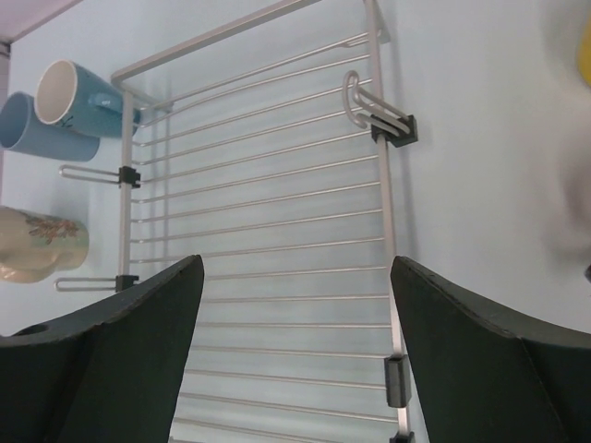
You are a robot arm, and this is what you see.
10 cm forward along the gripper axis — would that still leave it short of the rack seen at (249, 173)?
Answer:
yes
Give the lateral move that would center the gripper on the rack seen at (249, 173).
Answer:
5.6 cm left
